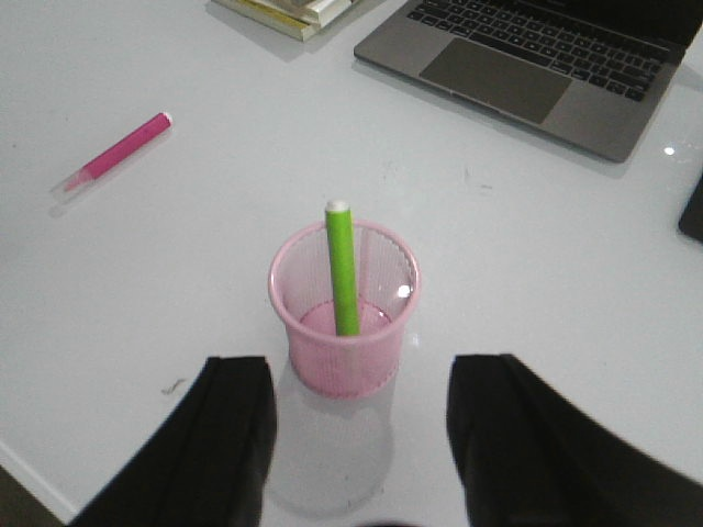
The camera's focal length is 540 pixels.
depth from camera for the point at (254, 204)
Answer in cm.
Estimated at 48.0 centimetres.
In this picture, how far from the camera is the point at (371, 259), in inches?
14.1 inches or so.
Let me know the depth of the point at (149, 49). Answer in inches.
Approximately 24.1 inches.
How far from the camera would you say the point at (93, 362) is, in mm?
The depth is 394 millimetres.
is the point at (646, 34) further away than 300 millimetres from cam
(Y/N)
Y
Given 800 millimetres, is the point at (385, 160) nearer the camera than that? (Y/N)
Y
